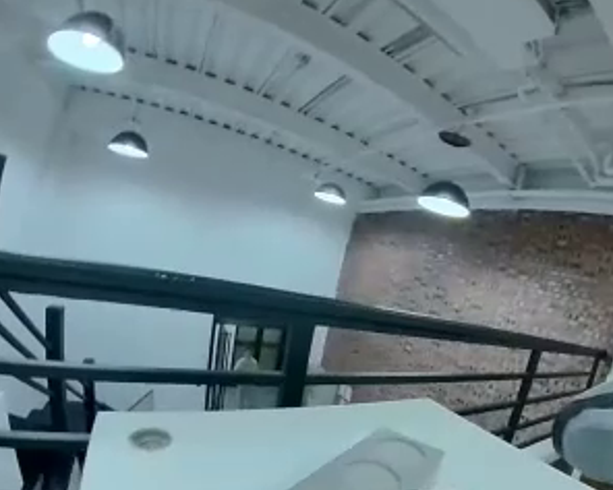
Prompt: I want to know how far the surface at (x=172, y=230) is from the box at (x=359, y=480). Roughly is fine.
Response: Approximately 18 ft

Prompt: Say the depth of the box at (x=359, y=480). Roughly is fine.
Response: Approximately 1 ft

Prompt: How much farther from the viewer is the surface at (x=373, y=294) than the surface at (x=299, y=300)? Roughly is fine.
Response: Approximately 16 ft

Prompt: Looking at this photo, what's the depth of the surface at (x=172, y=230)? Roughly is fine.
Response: Approximately 17 ft

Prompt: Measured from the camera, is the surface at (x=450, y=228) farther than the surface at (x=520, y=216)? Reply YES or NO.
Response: YES

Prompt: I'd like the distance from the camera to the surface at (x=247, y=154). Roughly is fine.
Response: Approximately 19 ft

